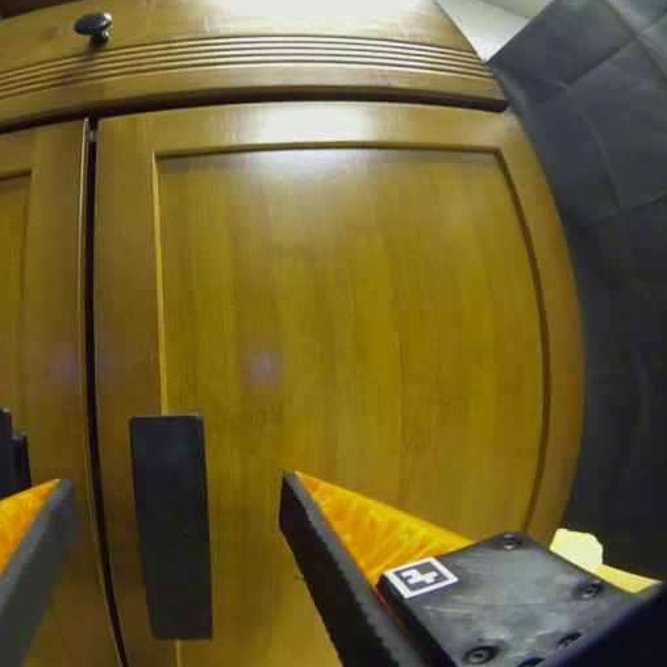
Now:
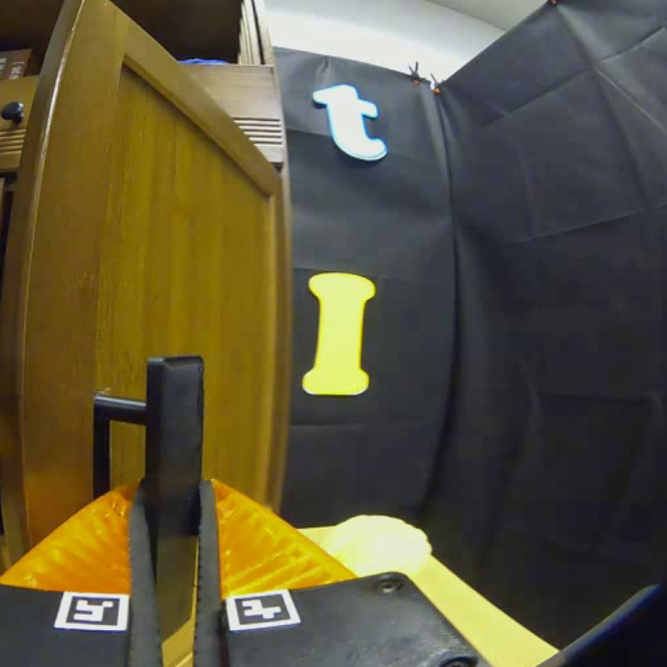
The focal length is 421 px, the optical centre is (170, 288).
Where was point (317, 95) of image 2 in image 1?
hidden
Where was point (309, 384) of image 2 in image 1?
hidden
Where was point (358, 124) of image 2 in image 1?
hidden
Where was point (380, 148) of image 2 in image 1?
hidden
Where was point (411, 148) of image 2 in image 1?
hidden
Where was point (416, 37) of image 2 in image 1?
hidden
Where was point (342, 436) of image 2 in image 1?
hidden
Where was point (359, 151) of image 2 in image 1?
hidden
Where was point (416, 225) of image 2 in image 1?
hidden
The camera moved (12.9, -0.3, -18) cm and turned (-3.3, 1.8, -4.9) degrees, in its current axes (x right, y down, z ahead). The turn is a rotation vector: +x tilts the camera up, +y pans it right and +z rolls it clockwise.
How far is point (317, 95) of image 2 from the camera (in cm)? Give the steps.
In image 1: hidden, so can't triangulate
Depth by eye ≈ 102.0 cm
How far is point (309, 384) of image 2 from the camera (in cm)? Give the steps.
In image 1: hidden, so can't triangulate
Depth by eye ≈ 94.2 cm
